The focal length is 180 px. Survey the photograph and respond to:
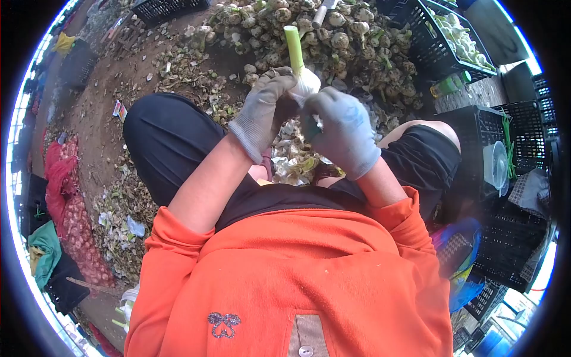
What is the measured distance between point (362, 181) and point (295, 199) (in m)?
0.100

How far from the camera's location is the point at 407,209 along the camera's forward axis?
0.226m

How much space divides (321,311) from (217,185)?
0.194 m

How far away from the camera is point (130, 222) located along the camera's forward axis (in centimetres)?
69.4

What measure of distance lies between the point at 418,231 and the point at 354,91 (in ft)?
1.814

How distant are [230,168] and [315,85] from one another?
17.2 cm

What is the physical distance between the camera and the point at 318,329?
12.0 centimetres

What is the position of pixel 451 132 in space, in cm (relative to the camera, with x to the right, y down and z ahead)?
(34.7, -10.8, 24.5)

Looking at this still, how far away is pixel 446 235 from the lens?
401 mm

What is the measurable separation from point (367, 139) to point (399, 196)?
0.104 metres

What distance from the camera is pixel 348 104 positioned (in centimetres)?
20.8

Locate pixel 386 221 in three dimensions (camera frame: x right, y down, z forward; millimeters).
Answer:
(155, 54, 240)

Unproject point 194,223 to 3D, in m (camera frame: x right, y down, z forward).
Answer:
(-0.123, 0.053, 0.233)

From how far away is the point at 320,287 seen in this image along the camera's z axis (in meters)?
0.137

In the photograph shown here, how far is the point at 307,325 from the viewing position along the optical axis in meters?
0.123

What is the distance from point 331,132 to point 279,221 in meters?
0.127

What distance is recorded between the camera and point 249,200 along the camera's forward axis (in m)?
0.301

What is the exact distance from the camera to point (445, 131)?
0.820 ft
